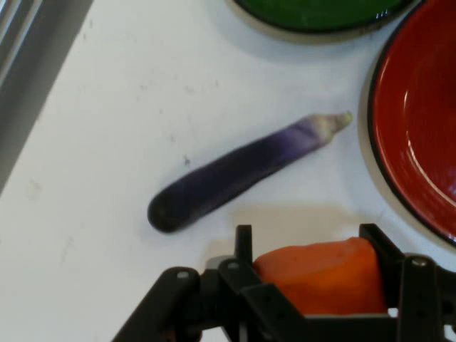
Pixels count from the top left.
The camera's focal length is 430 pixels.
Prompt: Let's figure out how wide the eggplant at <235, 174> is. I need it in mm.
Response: about 36 millimetres

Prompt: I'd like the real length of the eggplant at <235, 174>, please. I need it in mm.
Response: about 191 millimetres

